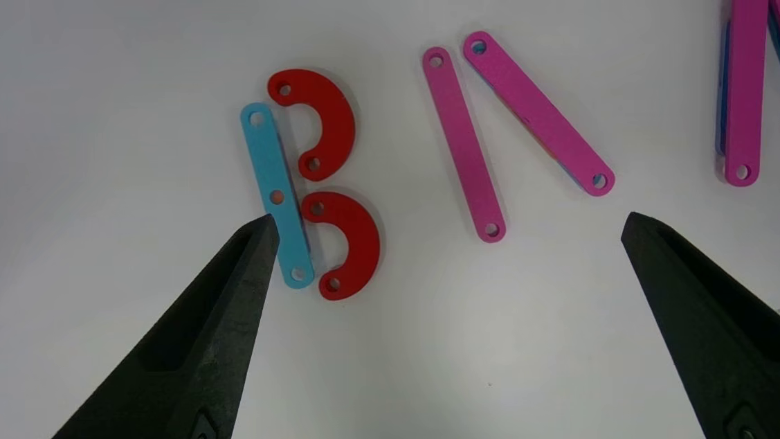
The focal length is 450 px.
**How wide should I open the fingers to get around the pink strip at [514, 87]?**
roughly 2.1 centimetres

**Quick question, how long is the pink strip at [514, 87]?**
roughly 13.1 centimetres

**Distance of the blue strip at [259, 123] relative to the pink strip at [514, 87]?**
roughly 16.3 centimetres

